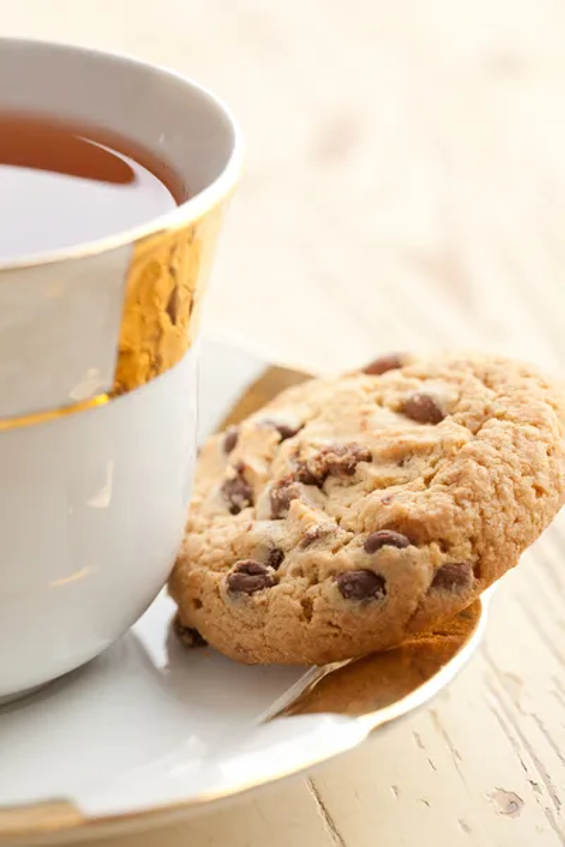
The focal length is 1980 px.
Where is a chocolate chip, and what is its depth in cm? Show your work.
Location: (332, 463)
Opposite edges: (297, 476), (369, 451)
Size in the image = √((369 − 297)² + (476 − 451)²) = 76 px
Real size ≈ 1.2 cm
Depth = focal length × real size ÷ size in the image = 1980 × 1.2 ÷ 76 = 31.3 cm
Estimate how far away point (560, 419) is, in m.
0.306
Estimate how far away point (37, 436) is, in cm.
27.2
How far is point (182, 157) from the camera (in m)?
0.311
